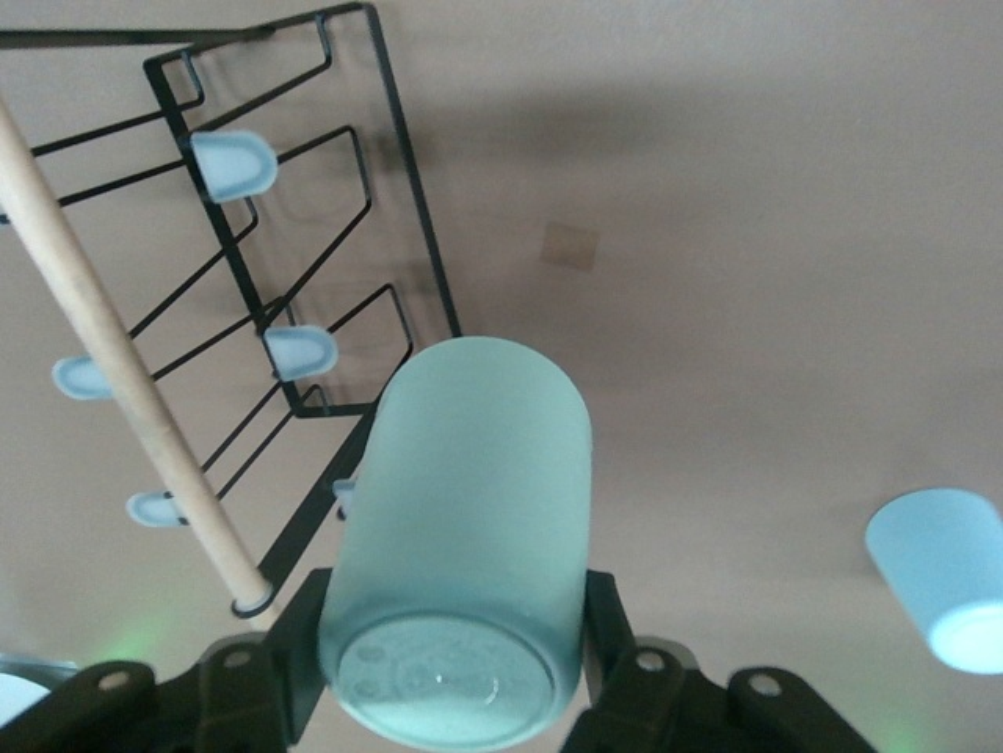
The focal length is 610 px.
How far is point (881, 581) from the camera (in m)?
0.42
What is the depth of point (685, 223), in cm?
32.0
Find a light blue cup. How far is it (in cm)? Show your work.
Position in the image: (948, 581)
Opposite edges: (934, 488), (934, 656)
Span in the image = 656 - 488 = 168 px
Real span ≈ 9.7 cm
Distance from the camera = focal length · real span / span in the image = 610 · 9.7 / 168 = 35.2 cm
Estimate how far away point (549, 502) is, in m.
0.14
